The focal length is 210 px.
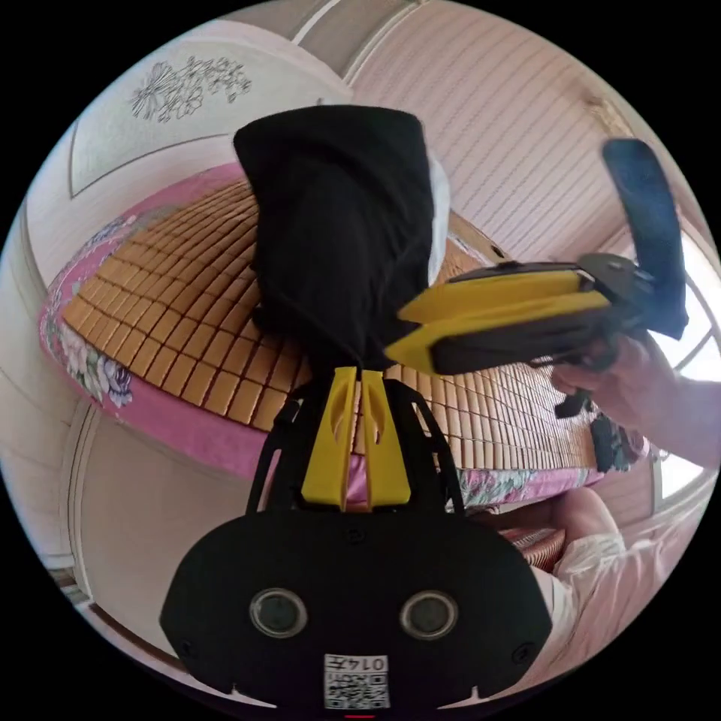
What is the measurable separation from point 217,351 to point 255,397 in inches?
2.80

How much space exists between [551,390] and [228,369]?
0.859 metres

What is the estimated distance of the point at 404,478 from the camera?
65mm

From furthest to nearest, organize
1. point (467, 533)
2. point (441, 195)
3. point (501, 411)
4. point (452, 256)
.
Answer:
point (452, 256)
point (501, 411)
point (441, 195)
point (467, 533)

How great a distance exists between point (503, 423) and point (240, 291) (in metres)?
0.495

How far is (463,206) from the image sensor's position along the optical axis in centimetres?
145.8

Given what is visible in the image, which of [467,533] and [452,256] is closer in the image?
[467,533]

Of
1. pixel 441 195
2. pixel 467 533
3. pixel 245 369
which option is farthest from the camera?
pixel 441 195

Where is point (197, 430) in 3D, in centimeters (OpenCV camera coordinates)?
(-17.9, 6.8, 17.9)

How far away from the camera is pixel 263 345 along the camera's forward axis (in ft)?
0.767

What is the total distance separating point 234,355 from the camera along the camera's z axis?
8.35 inches

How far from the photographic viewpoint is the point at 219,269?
252 millimetres

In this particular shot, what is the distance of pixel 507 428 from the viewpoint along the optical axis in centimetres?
34.7

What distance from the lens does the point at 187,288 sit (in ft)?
0.708

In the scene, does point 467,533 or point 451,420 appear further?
point 451,420

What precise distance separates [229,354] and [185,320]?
0.080 m

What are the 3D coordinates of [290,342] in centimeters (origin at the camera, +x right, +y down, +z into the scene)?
(-9.2, -3.0, 25.0)

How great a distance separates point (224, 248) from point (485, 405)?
1.740 feet

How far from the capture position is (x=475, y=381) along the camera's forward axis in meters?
0.367

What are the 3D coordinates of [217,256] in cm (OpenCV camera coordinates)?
(-23.3, -17.4, 25.9)

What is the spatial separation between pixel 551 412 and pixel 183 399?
0.817 meters

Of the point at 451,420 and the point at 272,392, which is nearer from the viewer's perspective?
the point at 272,392

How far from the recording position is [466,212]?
1503mm
